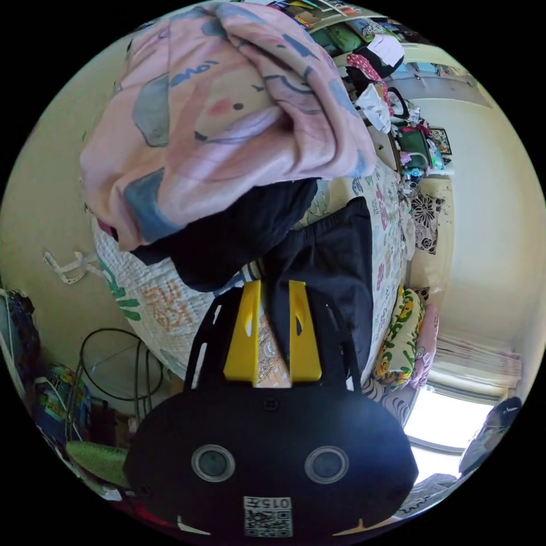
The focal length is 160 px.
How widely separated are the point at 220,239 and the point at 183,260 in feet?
0.10

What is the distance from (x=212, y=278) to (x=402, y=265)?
159.7 cm

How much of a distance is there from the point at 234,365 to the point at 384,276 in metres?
0.80

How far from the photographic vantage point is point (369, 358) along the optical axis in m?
0.80

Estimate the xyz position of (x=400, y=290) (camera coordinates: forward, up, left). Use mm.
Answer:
(1116, -96, -1083)

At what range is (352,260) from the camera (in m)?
0.33

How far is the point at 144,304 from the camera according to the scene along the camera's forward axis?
13.4 cm

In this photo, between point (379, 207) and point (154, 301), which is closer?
point (154, 301)

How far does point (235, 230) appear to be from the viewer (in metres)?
0.11

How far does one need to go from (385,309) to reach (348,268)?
2.434 ft

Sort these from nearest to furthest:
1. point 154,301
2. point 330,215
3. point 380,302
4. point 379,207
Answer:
1. point 154,301
2. point 330,215
3. point 379,207
4. point 380,302

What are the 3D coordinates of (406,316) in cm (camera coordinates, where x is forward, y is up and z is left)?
(107.9, -32.3, -114.2)

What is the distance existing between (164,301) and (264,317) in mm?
123

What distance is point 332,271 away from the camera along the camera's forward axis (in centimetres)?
27.5

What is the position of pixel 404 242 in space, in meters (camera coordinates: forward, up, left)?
(1.044, 0.302, -1.081)

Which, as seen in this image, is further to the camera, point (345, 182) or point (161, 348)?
point (345, 182)

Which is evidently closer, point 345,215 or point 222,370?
point 222,370

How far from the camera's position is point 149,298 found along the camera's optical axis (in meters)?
0.13

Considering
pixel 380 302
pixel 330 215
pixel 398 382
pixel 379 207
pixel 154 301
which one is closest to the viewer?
pixel 154 301

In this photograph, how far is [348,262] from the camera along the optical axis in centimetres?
31.9

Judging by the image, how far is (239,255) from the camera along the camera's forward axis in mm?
127

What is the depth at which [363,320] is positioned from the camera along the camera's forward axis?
1.522 feet

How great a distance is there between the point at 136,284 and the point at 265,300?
0.497ft
